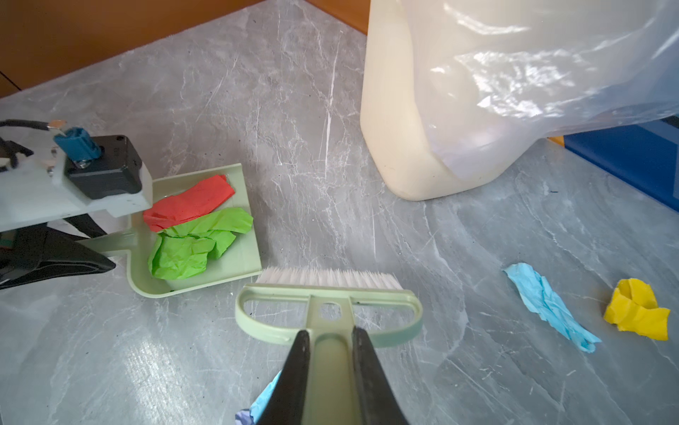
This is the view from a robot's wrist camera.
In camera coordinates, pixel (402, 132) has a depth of 244 mm.
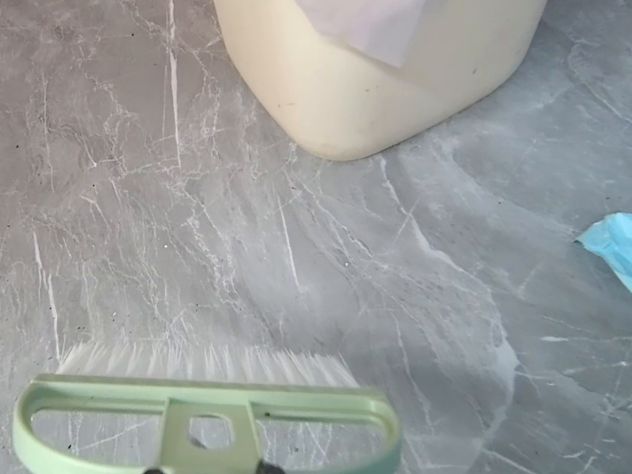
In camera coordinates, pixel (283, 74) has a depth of 288 mm.
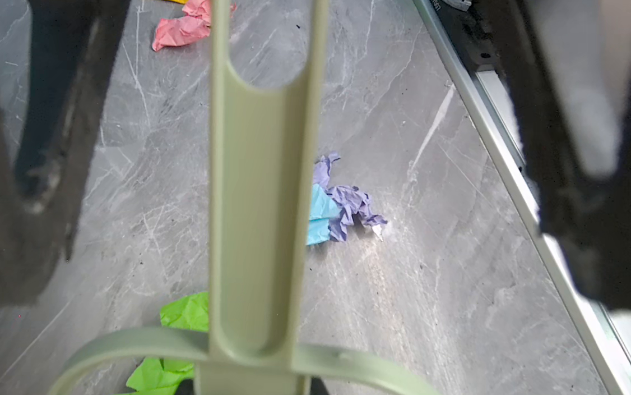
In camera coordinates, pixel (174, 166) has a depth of 285 mm.
